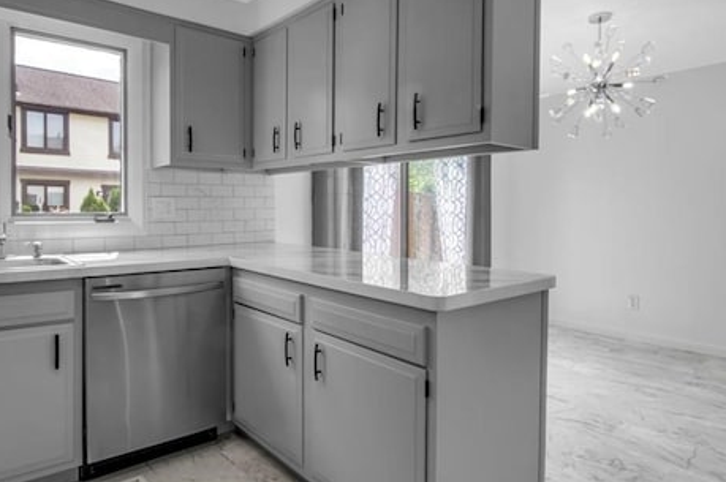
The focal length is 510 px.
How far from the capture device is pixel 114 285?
2.14 m

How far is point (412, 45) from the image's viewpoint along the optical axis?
220 cm

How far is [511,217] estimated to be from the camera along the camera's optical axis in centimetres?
573

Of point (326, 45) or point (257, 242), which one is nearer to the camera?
point (326, 45)

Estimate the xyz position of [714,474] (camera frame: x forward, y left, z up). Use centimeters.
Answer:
(247, -159, -107)

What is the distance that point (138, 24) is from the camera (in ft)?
8.76

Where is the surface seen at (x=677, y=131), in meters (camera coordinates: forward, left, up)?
(4.63, -2.70, 0.94)

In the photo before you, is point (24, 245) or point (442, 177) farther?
point (442, 177)

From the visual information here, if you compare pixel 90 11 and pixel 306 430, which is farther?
pixel 90 11

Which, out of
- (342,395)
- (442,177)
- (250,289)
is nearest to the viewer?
(342,395)

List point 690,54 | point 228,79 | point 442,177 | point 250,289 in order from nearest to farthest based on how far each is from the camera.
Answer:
point 250,289 → point 228,79 → point 690,54 → point 442,177

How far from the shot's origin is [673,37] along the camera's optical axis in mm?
3861

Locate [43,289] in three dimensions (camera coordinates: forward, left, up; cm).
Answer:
(198, 131, -20)

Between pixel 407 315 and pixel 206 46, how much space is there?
2186 mm

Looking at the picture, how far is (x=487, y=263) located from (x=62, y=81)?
3933mm

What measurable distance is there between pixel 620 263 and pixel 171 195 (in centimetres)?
413

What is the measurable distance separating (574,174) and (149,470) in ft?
15.1

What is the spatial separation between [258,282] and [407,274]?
2.44ft

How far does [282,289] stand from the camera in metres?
2.16

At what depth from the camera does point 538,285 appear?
185 cm

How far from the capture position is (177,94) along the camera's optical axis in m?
2.81

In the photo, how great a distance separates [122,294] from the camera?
215cm

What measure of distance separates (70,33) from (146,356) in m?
1.84
